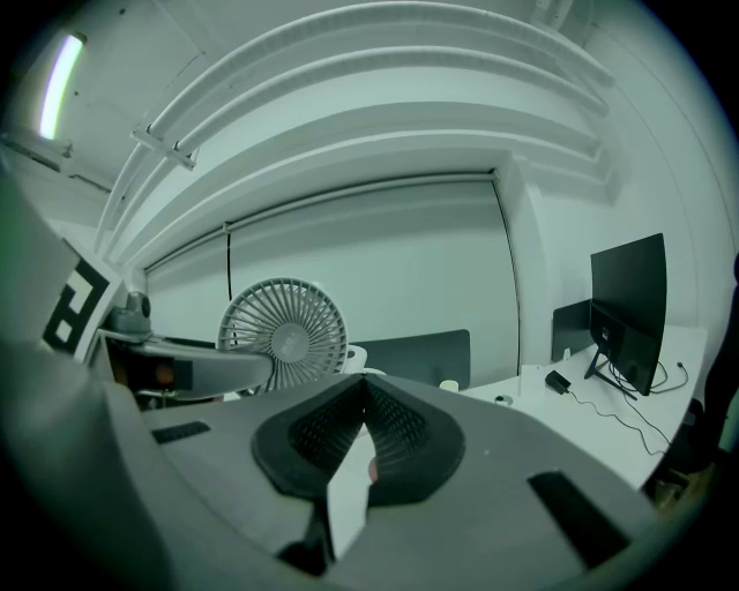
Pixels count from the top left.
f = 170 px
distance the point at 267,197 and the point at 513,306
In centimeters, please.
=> 148.0 centimeters
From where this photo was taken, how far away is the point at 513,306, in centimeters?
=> 76.9 centimeters
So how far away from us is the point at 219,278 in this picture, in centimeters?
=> 99.1 centimeters
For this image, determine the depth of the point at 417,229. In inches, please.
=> 32.8 inches
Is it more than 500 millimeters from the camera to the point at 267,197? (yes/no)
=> Yes
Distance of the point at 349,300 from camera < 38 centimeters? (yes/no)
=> No
